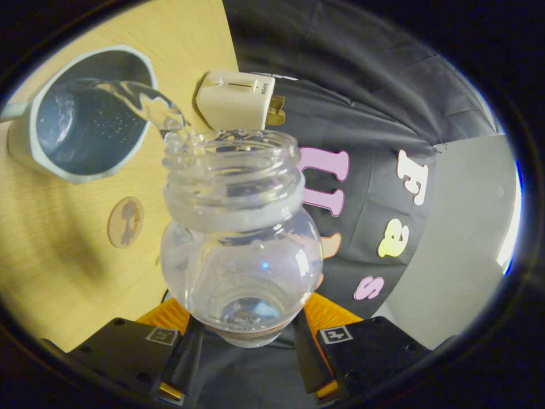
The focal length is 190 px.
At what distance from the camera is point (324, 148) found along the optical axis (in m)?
0.815

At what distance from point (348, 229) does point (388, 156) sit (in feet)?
1.699

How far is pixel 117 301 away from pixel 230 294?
0.285 metres

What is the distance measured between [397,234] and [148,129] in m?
1.182

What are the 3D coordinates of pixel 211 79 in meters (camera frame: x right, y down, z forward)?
(-0.114, -0.299, 0.286)

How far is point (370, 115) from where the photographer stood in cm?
82.7

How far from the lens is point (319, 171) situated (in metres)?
0.817

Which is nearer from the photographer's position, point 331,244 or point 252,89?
point 252,89

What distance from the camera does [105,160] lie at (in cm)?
14.1

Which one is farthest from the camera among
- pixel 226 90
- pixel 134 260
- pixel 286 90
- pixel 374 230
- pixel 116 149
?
pixel 374 230

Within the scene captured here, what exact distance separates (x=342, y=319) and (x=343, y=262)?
2.860 feet

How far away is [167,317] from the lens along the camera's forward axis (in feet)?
0.248

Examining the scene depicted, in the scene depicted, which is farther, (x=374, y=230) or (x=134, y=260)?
(x=374, y=230)

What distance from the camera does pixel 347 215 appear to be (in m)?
0.839

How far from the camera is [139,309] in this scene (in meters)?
0.250

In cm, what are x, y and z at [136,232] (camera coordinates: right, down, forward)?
(-22.0, 5.1, 24.2)

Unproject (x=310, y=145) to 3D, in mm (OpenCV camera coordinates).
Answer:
(178, -312, 807)

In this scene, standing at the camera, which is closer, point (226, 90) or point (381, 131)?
point (226, 90)

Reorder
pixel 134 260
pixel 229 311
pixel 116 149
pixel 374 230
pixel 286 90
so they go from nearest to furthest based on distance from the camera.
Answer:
pixel 229 311, pixel 116 149, pixel 134 260, pixel 286 90, pixel 374 230

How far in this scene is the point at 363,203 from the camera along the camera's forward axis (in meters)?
0.848

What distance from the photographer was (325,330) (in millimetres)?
68

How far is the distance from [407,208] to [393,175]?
24.0 cm

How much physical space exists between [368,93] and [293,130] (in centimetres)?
53.6
